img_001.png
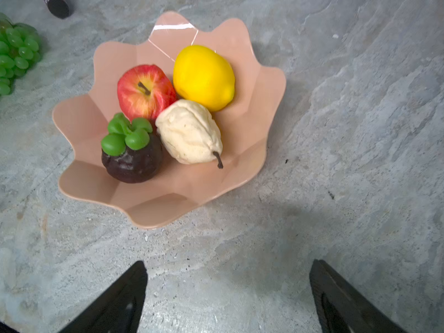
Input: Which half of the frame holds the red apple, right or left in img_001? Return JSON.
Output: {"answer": "left"}
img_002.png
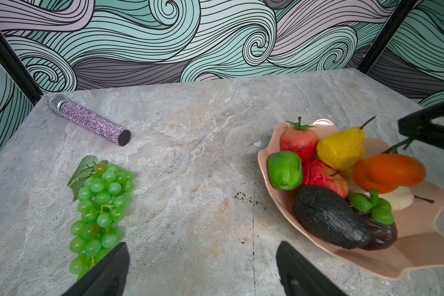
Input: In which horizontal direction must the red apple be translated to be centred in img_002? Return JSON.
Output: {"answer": "left"}
